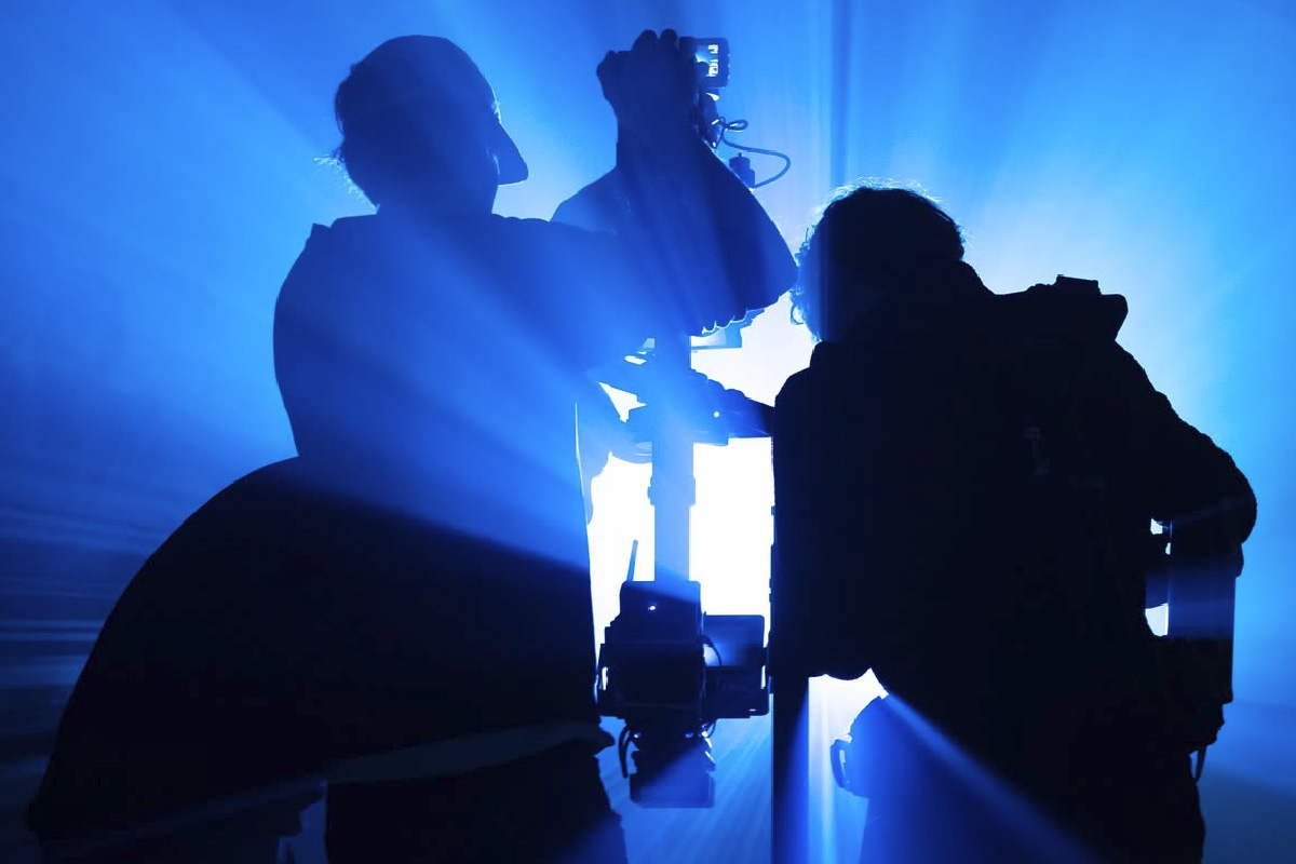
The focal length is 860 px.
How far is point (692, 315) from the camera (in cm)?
130.8
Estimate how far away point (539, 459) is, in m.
1.169
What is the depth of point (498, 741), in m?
1.057
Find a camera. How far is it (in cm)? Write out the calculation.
Pixel: (678, 686)
Opposite edges: (670, 805), (683, 579)
Apparent span = √((683 - 670)² + (805 - 579)²) = 226 px
True span ≈ 33.0 cm
Distance from the camera = focal length × true span / apparent span = 860 × 33.0 / 226 = 125.6 cm
